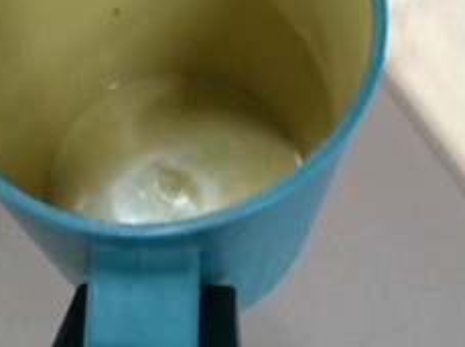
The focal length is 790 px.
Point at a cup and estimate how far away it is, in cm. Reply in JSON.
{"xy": [153, 27], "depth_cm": 18.8}
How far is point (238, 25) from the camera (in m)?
0.182
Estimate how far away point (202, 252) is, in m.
0.125
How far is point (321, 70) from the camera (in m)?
0.165
